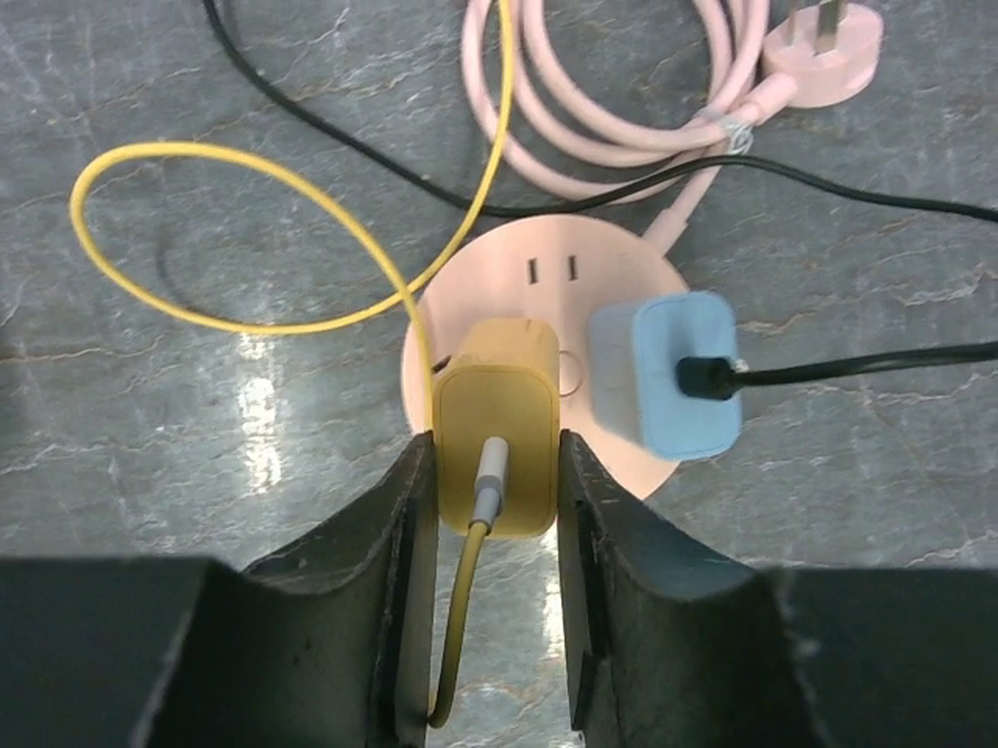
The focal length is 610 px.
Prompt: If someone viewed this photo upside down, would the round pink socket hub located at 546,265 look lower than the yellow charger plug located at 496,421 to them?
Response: yes

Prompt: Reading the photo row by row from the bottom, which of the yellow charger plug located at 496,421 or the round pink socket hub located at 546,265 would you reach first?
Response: the yellow charger plug

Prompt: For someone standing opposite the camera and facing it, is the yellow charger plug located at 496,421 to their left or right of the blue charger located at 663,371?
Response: right

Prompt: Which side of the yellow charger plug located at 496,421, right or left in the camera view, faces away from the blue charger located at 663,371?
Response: left

